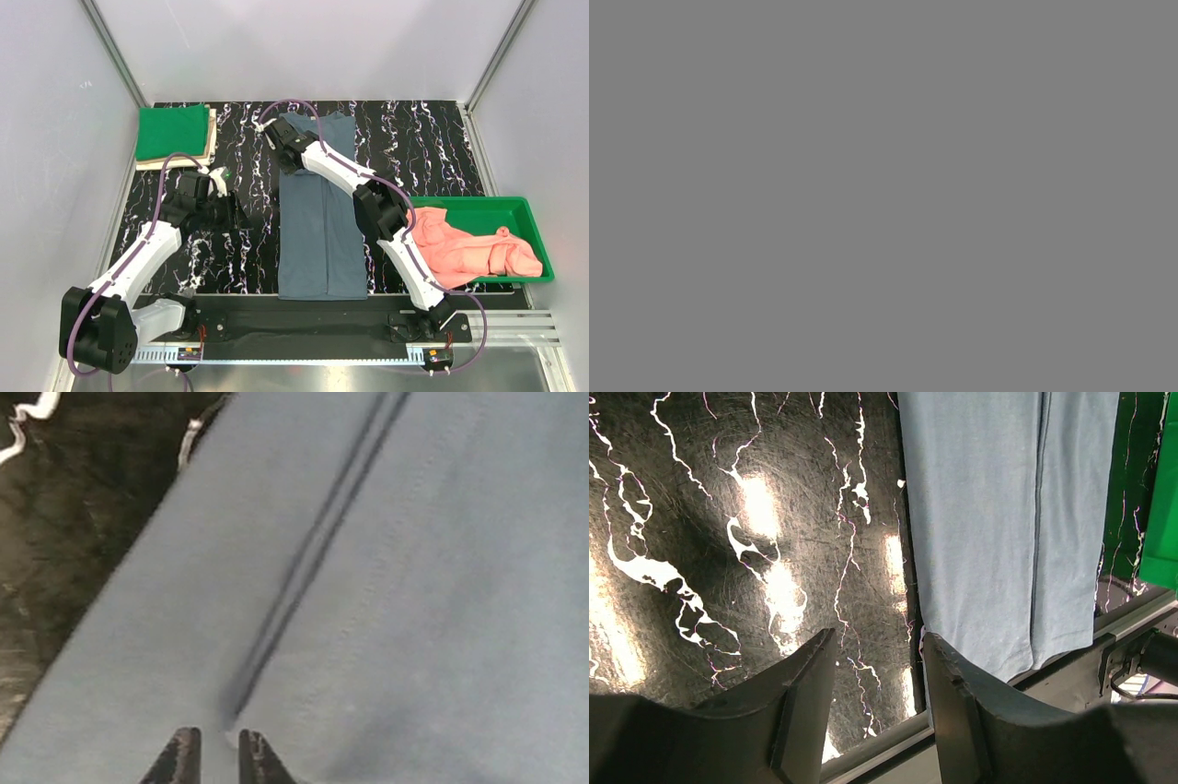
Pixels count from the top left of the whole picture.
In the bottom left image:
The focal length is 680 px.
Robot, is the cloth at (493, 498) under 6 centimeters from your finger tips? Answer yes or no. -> no
